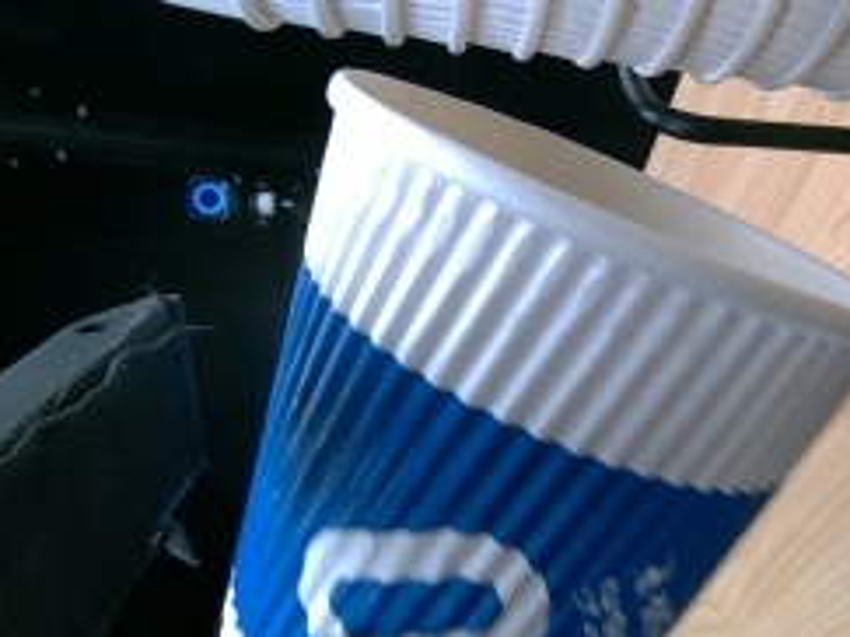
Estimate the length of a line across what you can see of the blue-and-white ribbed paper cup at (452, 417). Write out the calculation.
Physical size: about 5.0 cm
Edges: (278, 382), (775, 482)
Apparent size = sqrt((775 - 278)^2 + (482 - 382)^2) = 507 px
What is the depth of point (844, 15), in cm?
15.5
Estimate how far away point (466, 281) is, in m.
0.061
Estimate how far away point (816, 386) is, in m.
0.066
